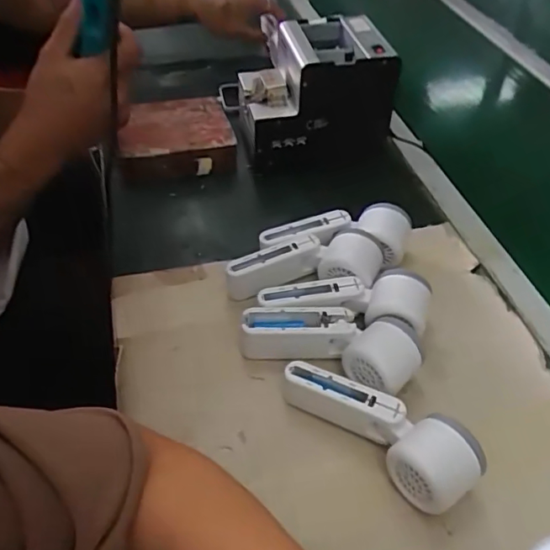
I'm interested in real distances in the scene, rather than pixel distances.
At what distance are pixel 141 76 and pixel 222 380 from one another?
522mm

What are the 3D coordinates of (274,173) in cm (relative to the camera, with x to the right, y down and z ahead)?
(-0.1, -12.8, 66.1)

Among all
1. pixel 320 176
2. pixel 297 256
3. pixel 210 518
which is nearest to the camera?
pixel 210 518

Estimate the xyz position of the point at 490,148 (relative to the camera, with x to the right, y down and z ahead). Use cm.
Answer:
(78.6, -46.1, 191.3)

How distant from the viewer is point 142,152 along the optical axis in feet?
2.094

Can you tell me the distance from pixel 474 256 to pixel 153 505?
42.8 centimetres

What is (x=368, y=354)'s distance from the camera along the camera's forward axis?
45.2 centimetres

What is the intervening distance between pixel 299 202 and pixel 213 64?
1.071 ft

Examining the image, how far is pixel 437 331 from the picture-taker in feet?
1.707

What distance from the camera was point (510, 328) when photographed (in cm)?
52.2

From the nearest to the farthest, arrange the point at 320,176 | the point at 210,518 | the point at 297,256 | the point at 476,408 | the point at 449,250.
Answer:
the point at 210,518, the point at 476,408, the point at 297,256, the point at 449,250, the point at 320,176

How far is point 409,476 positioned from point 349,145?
411 mm

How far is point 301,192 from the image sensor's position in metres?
0.674

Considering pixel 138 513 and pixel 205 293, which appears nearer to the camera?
pixel 138 513

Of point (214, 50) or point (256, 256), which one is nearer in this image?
point (256, 256)

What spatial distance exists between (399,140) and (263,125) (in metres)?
0.189

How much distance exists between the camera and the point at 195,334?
0.506 metres

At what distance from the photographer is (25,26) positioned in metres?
0.650

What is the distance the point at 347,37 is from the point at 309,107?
0.104 m

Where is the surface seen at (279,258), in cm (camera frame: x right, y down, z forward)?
(0.5, -1.6, 52.5)

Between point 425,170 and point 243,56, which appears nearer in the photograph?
point 425,170

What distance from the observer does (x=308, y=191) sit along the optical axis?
0.673 m

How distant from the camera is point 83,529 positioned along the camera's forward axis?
28.7cm
